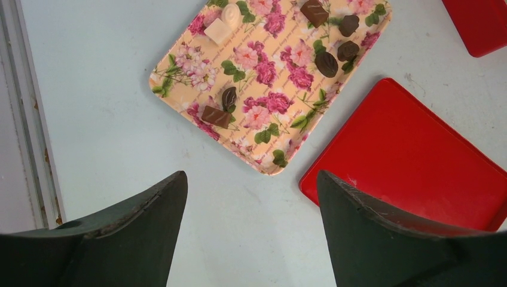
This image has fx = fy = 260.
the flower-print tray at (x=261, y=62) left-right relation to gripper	Right
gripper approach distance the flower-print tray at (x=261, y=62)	228 millimetres
